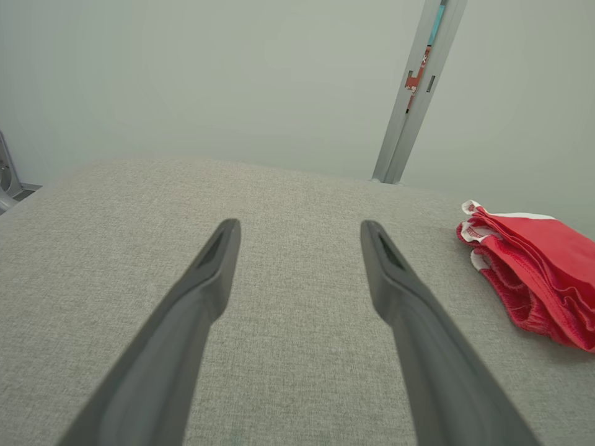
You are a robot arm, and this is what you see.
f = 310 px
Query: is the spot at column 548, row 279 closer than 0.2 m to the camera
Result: no
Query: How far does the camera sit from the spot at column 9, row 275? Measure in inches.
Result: 9.2 in
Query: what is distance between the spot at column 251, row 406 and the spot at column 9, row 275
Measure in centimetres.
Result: 22.3 cm
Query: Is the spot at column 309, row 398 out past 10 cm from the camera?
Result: yes
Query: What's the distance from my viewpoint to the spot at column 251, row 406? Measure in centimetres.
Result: 18.1 cm
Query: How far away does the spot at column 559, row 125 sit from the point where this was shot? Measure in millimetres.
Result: 698 mm
